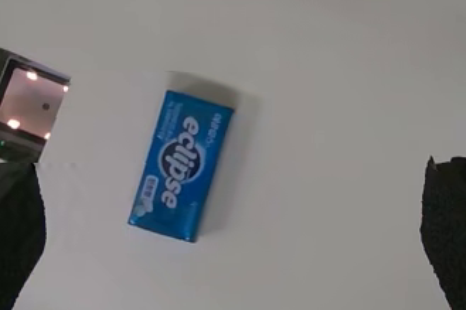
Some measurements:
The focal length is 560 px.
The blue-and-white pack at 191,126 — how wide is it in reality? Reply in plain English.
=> The real width of the blue-and-white pack at 191,126 is roughly 36 mm.
